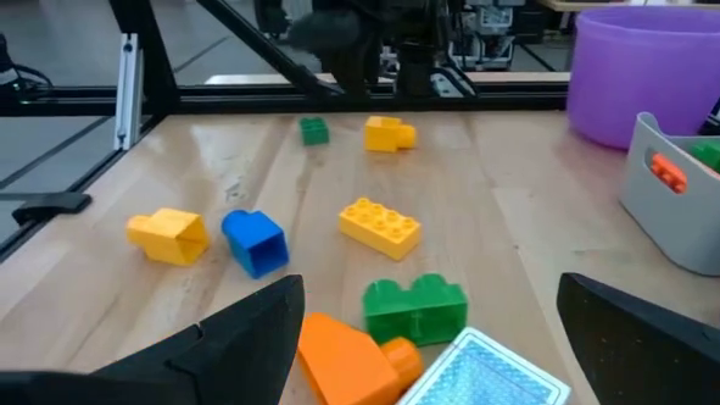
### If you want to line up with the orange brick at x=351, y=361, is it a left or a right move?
left

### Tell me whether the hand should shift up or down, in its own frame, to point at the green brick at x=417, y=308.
down

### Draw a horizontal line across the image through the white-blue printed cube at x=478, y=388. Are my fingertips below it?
No.

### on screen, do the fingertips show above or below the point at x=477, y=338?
Above.

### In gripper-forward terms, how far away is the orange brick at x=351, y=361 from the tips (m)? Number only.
0.073

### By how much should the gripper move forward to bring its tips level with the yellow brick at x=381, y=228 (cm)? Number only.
19.8

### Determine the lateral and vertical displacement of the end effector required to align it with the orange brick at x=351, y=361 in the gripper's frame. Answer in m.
left: 0.032, down: 0.087

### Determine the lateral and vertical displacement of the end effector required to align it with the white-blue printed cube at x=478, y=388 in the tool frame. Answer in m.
right: 0.036, down: 0.102

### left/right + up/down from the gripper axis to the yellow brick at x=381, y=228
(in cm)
left: 1.9, down: 6.1

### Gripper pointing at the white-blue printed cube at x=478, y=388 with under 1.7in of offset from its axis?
No.

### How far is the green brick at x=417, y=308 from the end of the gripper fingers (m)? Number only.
0.133

